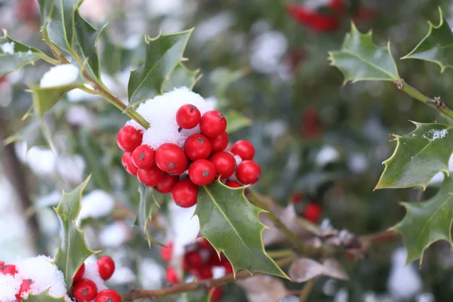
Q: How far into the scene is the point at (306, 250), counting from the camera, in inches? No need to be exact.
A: Approximately 9 inches
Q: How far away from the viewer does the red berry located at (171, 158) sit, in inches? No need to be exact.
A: Approximately 7 inches
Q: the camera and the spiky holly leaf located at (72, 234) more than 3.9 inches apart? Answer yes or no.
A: Yes
